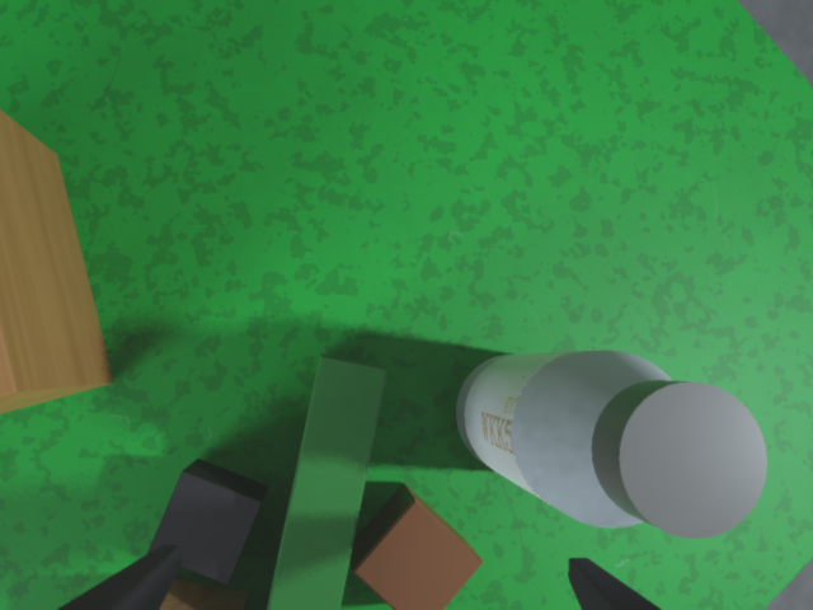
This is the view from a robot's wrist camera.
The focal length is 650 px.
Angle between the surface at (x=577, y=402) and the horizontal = 69 degrees
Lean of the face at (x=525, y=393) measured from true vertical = 0 degrees
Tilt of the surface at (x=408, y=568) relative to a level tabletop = 0 degrees
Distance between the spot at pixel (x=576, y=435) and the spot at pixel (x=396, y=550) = 8.7 centimetres
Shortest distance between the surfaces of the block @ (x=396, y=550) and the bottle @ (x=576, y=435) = 2.4 centimetres
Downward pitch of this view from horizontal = 81 degrees
